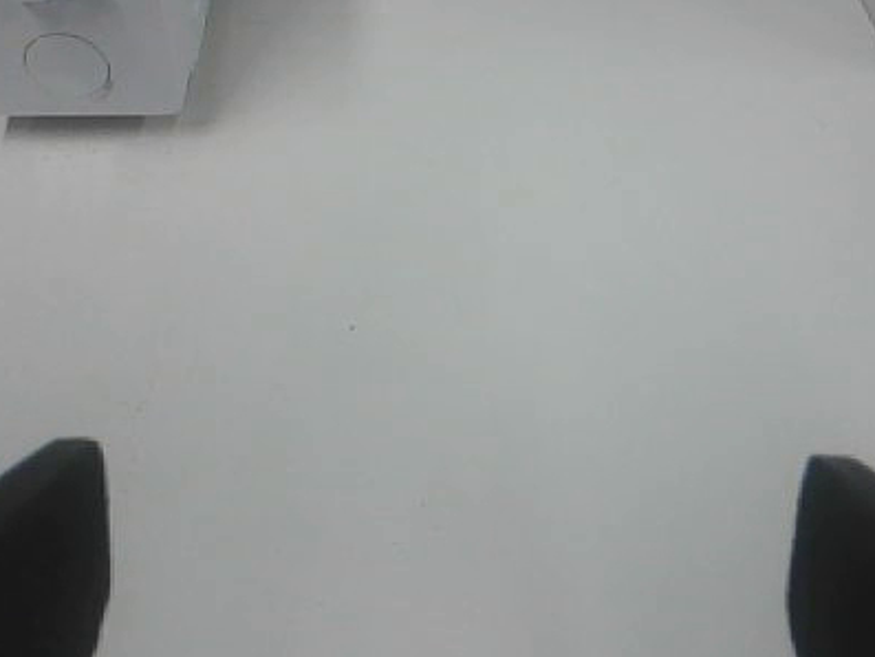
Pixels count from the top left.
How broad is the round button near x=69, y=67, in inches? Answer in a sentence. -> The width of the round button near x=69, y=67 is 1.4 in.
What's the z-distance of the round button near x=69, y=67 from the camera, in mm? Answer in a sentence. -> The range from the camera to the round button near x=69, y=67 is 488 mm.
